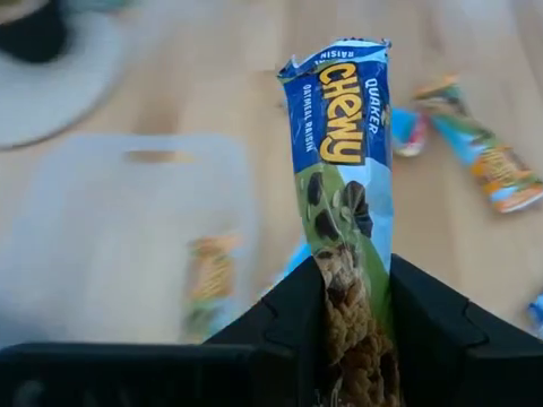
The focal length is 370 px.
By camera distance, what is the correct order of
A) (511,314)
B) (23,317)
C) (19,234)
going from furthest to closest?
(19,234) → (23,317) → (511,314)

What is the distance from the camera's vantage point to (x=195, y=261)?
0.265 metres

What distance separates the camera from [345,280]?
8.6 cm

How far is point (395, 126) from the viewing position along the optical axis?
294mm

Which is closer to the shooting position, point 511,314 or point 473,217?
point 511,314

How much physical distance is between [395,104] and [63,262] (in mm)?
312

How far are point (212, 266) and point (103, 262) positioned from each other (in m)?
0.102

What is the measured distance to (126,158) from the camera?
35.0 cm

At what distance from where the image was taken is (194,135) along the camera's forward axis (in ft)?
1.145

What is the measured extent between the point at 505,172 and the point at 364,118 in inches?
8.64

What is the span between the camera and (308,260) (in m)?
0.101

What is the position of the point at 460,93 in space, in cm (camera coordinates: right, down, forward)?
(17.2, -10.1, 31.8)

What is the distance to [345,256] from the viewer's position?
0.087 meters

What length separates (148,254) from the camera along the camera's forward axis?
299 mm

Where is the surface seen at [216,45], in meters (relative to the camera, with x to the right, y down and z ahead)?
(-0.058, -0.170, 0.401)

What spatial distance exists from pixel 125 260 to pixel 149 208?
0.155ft

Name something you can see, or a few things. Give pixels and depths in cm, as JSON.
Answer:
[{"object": "blue-and-white granola bar", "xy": [345, 181], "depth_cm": 9.2}]

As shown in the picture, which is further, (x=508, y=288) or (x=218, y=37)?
(x=218, y=37)
